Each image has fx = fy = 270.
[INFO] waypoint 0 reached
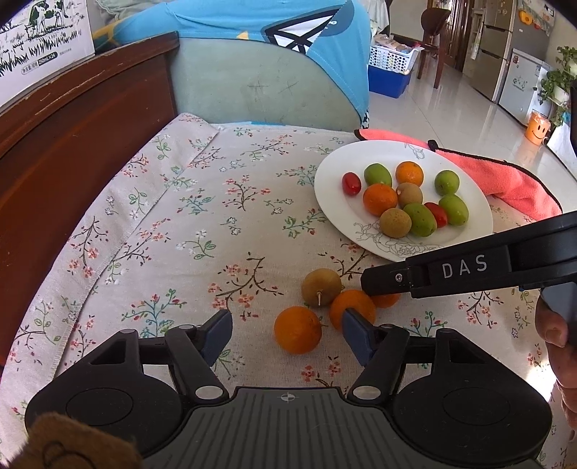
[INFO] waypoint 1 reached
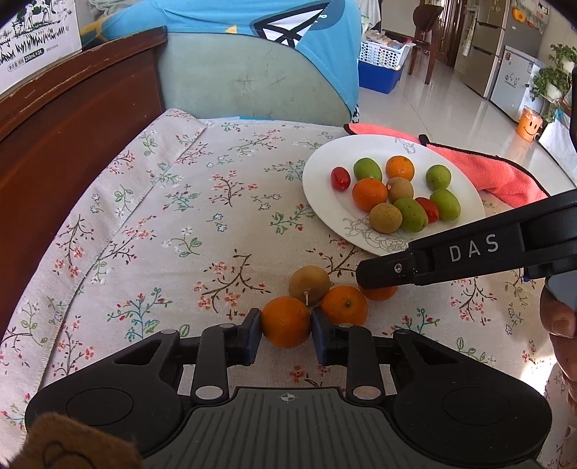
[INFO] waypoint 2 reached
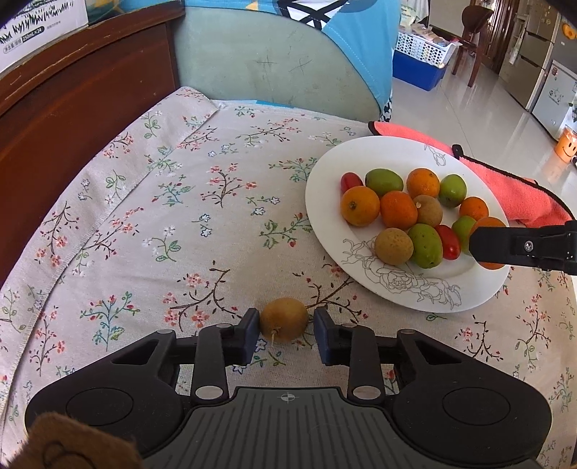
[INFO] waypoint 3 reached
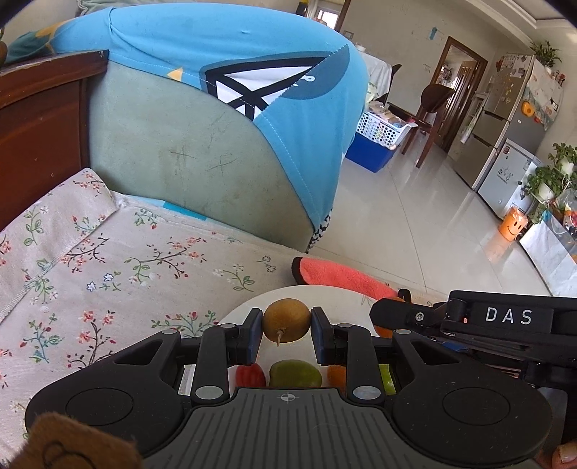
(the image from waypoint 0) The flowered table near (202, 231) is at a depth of 25.0 cm.
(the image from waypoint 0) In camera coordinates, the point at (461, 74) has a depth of 273.4 cm.
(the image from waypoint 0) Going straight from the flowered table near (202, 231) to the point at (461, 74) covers 442.3 cm.
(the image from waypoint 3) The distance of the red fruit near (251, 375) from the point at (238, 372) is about 0.9 cm.
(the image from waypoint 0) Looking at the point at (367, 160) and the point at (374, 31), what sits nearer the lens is the point at (367, 160).
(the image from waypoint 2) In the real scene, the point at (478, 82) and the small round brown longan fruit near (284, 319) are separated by 310.2 cm, point to point.
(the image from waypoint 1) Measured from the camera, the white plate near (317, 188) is 26.8 cm away.
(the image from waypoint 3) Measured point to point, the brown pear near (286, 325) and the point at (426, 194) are 187.3 cm apart.
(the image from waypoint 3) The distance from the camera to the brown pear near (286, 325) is 14.1 cm.
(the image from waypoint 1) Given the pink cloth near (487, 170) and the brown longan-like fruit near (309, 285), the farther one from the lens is the pink cloth.
